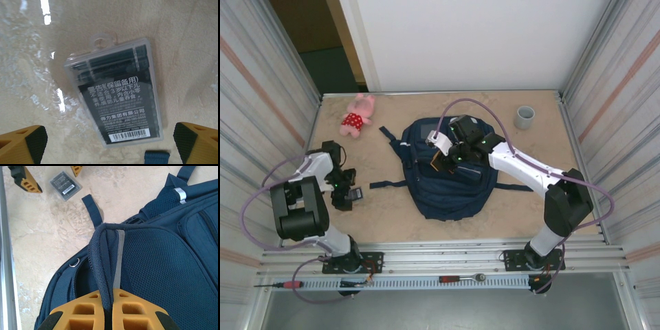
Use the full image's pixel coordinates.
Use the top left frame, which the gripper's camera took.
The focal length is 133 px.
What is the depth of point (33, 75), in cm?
10.2
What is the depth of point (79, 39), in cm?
8.7
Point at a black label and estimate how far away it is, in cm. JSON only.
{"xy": [116, 95], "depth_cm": 9.6}
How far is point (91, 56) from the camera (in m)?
0.09
